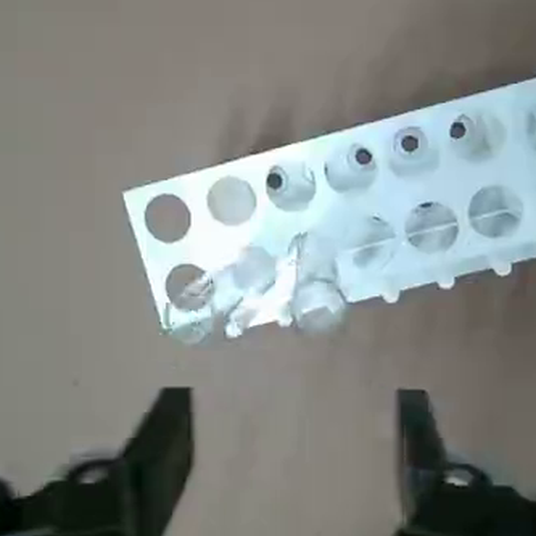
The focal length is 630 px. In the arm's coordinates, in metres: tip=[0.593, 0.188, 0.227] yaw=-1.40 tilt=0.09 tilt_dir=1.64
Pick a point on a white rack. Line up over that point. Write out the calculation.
White rack: pixel (374, 208)
Spot straight below the gripper: (342, 292)
Error right in the picture: about 0.015 m
Error up in the picture: about 0.039 m
Picture right, in the arm's axes = (cos(yaw), sin(yaw)) = (cos(-1.40), sin(-1.40)) = (0.170, -0.985)
Picture up, in the arm's axes = (-sin(yaw), cos(yaw)) = (0.985, 0.170)
Move = error right * picture right + error up * picture up = 0.015 * (0.170, -0.985) + 0.039 * (0.985, 0.170) = (0.041, -0.008) m
Target = tip + move = (0.593, 0.188) + (0.041, -0.008) = (0.634, 0.180) m
Distance to move = sqrt(0.041^2 + (-0.008)^2) = 0.042 m
Lined up to begin with (within 0.02 m)? 0.042 >= 0.02, so no
